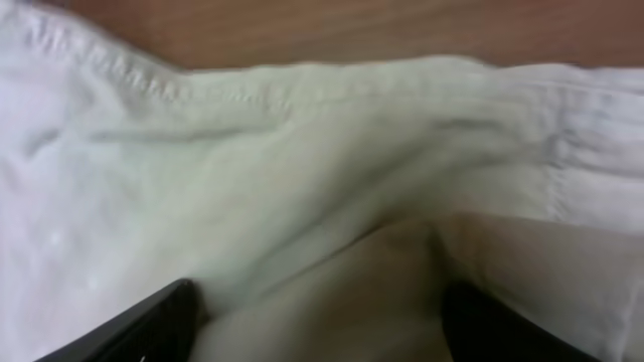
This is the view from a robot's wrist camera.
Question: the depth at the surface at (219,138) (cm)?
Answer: 9.6

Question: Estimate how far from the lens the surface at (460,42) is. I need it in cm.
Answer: 9.7

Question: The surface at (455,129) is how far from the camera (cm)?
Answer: 8.5

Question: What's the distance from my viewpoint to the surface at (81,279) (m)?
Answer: 0.100

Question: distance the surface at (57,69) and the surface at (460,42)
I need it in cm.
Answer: 12.9

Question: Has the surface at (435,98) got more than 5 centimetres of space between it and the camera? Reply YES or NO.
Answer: YES.

